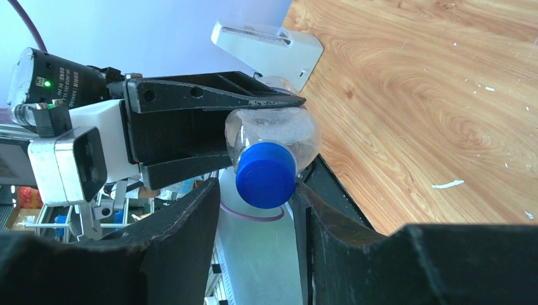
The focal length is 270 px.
Estimate the dark blue cap's real width, not how big it looks in the image. (in mm) 29 mm.
Please report the distance between the lens and the dark blue cap. (in mm) 130 mm.
